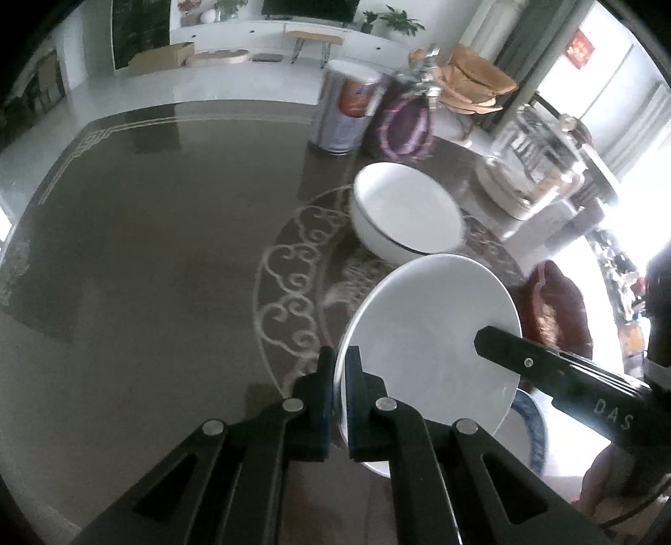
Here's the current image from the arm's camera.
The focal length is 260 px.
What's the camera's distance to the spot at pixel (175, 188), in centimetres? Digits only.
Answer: 24.0
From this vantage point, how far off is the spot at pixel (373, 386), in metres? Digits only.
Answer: 0.088
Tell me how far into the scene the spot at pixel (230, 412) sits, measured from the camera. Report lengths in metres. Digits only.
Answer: 0.171
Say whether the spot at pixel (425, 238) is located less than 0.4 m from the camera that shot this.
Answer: Yep
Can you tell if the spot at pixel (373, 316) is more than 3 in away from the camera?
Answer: Yep
